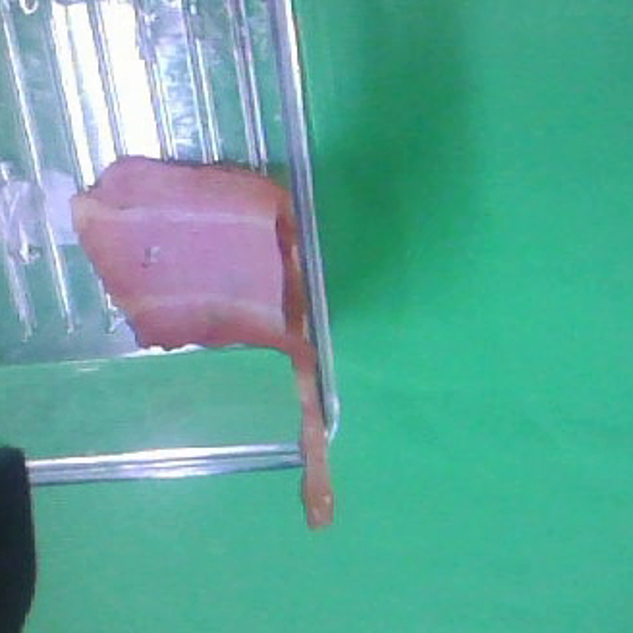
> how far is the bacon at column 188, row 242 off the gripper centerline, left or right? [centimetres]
left: 5
